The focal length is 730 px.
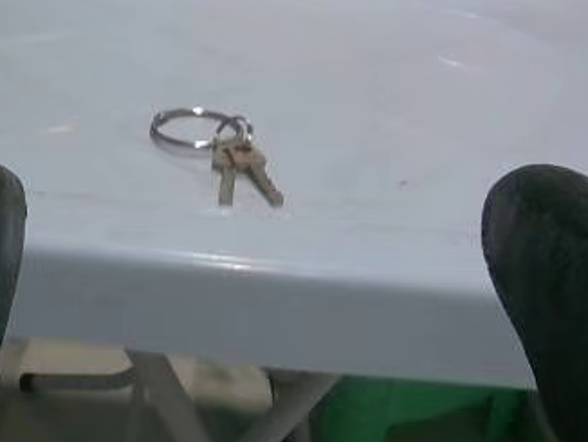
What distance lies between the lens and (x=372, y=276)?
249mm

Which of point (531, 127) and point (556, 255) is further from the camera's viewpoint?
point (531, 127)

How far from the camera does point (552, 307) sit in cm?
9.2

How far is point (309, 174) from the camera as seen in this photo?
30.2 cm

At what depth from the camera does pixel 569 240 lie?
8.7 centimetres

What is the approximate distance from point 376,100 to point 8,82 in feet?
0.61

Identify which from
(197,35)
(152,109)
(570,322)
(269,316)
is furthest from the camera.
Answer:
(197,35)

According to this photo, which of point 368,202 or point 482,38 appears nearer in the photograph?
point 368,202

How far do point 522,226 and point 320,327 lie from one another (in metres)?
0.16

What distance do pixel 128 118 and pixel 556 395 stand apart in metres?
0.26

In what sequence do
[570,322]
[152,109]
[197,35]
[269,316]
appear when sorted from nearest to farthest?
1. [570,322]
2. [269,316]
3. [152,109]
4. [197,35]

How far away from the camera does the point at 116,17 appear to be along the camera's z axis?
17.93 inches

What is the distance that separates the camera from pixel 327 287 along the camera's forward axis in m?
0.25

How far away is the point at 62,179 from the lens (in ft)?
0.88

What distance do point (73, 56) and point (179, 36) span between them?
7.9cm

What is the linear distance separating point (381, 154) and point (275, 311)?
0.359ft

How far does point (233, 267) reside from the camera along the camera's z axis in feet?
0.79

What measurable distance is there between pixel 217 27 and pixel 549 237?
402 mm

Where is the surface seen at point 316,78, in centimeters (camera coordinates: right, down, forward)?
(1.2, -7.9, 40.6)

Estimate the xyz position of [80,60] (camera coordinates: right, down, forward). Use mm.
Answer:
(-115, -86, 378)

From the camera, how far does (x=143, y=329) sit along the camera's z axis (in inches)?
9.64

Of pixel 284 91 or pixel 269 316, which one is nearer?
pixel 269 316

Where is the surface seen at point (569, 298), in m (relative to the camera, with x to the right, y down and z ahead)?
(0.030, 0.008, 0.088)
